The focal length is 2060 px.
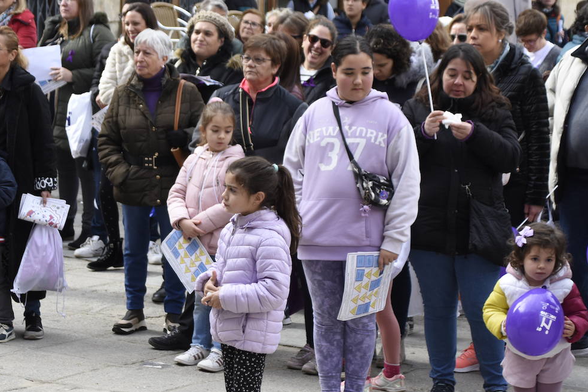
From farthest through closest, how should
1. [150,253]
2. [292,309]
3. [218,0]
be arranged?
[218,0] → [150,253] → [292,309]

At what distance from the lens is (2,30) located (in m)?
12.9

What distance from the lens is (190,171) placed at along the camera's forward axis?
11979mm

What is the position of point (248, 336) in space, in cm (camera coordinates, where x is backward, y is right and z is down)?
(-878, -19, 60)

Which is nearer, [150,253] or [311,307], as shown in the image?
[311,307]

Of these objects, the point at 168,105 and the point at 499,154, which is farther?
the point at 168,105

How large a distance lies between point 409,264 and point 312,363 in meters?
0.98

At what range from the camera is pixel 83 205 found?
720 inches

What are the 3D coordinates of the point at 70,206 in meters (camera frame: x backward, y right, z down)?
(-18.20, -1.97, 0.09)

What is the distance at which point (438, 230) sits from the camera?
1075cm

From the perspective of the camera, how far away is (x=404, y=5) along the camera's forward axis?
460 inches

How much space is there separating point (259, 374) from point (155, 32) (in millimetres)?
4656

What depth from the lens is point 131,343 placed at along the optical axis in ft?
42.4

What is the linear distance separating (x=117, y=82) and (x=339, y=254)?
18.6 ft

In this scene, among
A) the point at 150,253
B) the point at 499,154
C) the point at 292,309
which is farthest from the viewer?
the point at 150,253

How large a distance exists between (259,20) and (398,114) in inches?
285

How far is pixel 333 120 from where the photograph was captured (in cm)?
1048

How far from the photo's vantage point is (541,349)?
29.6ft

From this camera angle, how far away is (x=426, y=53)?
539 inches

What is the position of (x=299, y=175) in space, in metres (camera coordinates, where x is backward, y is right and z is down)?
(-10.74, 0.03, -0.11)

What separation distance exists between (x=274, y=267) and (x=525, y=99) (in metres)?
3.65

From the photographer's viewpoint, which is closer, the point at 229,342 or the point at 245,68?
the point at 229,342

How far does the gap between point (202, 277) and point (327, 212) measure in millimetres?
1248
